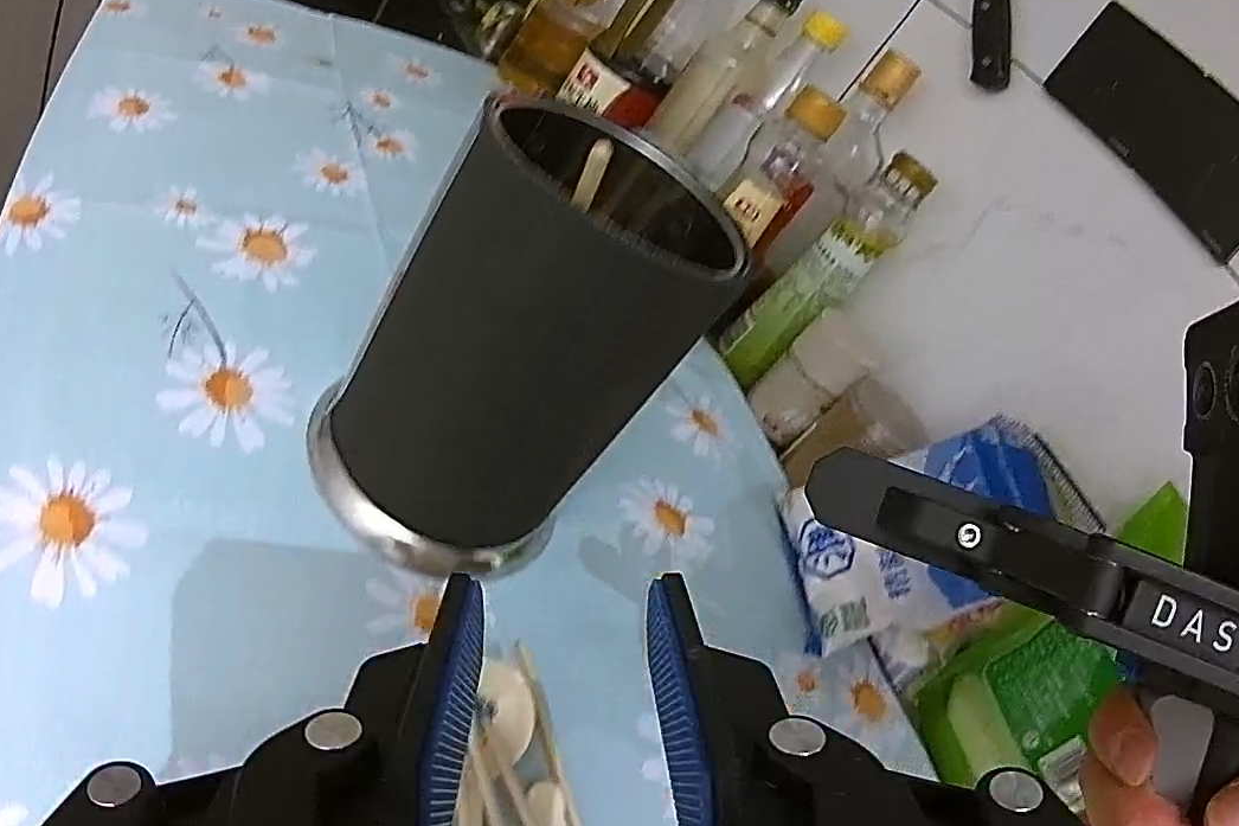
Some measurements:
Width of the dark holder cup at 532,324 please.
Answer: 9.7 centimeters
